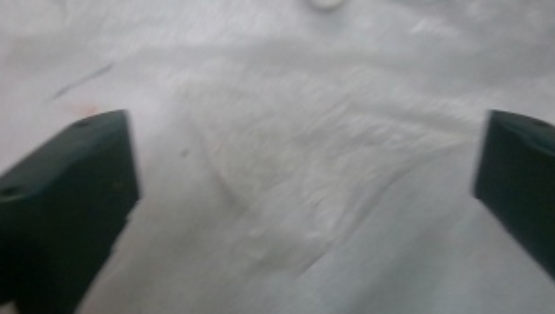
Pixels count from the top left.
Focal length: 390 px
Between the spot at pixel x=387, y=27 and the spot at pixel x=415, y=176, the one lying at greater depth is the spot at pixel x=387, y=27.
Straight-line distance, the spot at pixel x=385, y=230 to the spot at pixel x=415, y=176: 0.8 in.
As for the spot at pixel x=512, y=130 and the spot at pixel x=167, y=117, the farther away is the spot at pixel x=167, y=117.
The camera sees the spot at pixel x=288, y=153 at a depth of 4.7 in.
The distance between the lens and the spot at pixel x=11, y=140 is 4.8 in.
The photo places the spot at pixel x=385, y=230 at a depth of 4.2 in.
The segment joining the spot at pixel x=387, y=27 and the spot at pixel x=512, y=130 has a length of 3.2 in.
